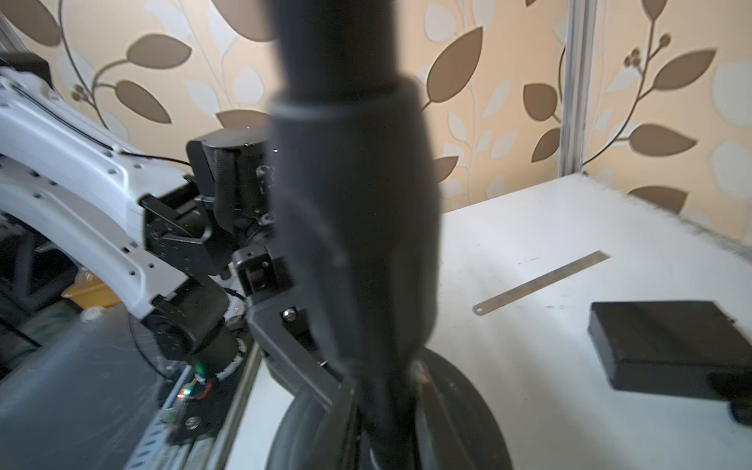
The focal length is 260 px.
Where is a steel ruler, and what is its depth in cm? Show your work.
Location: (541, 280)
Opposite edges: (474, 312), (606, 253)
Apparent size = √((606 − 474)² + (312 − 253)²) = 145 px
Real size ≈ 22.1 cm
Depth = focal length × real size ÷ apparent size = 260 × 22.1 ÷ 145 = 39.6 cm
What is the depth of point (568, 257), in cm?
41.2
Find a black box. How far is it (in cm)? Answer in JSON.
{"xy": [671, 345], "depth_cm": 23.7}
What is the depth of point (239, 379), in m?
0.389
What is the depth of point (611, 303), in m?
0.285
